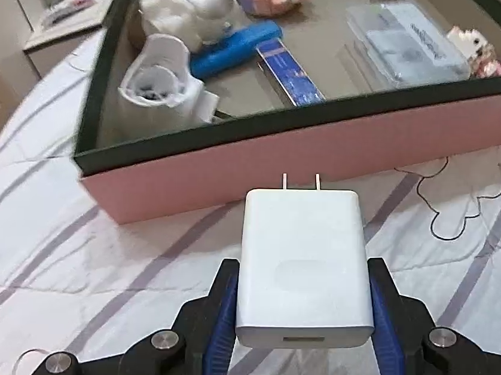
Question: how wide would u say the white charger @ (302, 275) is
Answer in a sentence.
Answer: The real-world width of the white charger @ (302, 275) is close to 3.7 cm.

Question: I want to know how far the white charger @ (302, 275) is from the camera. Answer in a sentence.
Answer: In this image, the depth of the white charger @ (302, 275) is roughly 10.4 cm.

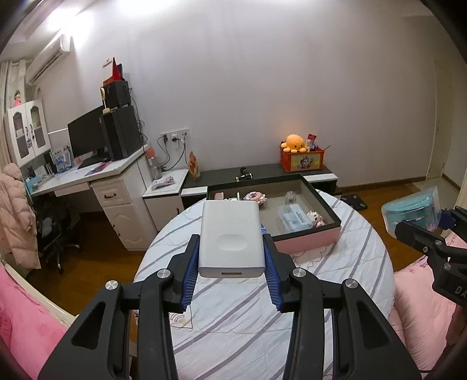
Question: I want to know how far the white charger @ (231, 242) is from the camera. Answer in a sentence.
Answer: In this image, the depth of the white charger @ (231, 242) is roughly 10.4 cm.

